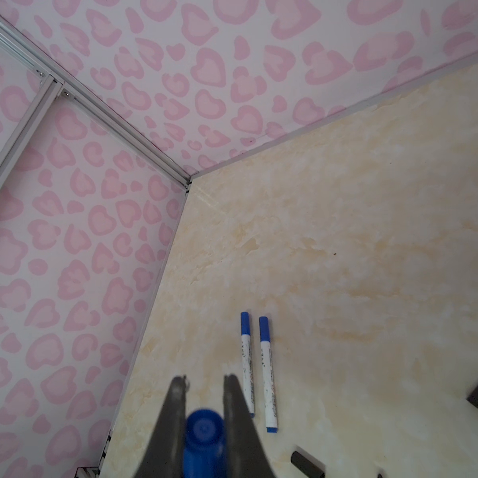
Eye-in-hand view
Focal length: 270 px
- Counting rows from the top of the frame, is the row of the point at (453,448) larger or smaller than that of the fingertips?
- larger
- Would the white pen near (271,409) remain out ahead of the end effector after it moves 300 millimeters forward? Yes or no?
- no
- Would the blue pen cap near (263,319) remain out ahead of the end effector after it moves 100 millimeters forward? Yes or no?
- yes
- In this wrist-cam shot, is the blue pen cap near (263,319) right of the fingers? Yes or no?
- yes
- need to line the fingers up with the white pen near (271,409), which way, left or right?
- right
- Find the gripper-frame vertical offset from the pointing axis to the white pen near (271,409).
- down: 245 millimeters
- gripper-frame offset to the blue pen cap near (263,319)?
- right: 97 millimeters, then down: 194 millimeters, then forward: 247 millimeters
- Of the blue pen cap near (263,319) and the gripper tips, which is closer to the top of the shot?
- the blue pen cap near (263,319)
